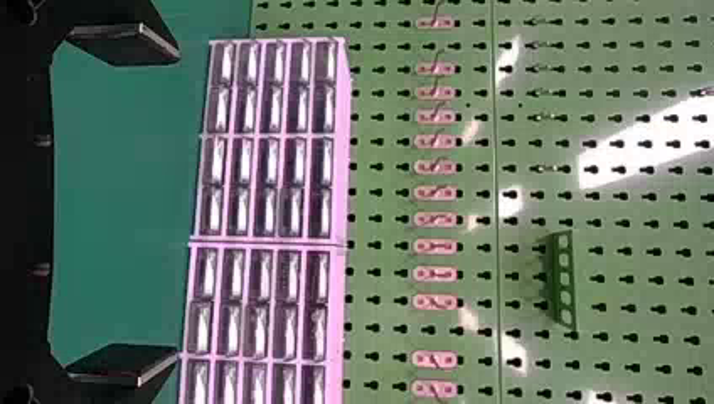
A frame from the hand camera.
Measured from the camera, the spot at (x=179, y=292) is 0.51 m away.
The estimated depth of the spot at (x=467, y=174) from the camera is 0.68 m.
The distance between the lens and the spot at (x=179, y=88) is 0.51 m.
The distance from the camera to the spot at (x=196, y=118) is 0.55 m.
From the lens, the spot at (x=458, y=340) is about 0.64 m away.
